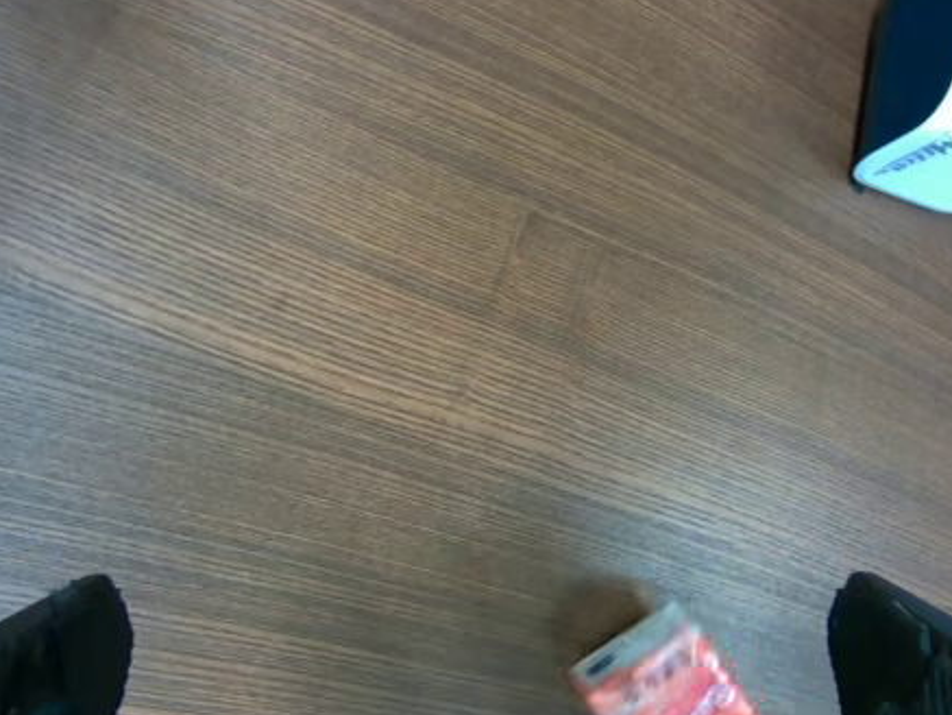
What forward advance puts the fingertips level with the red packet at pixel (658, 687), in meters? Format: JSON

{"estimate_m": 0.12}

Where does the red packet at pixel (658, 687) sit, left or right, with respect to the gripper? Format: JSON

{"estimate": "right"}

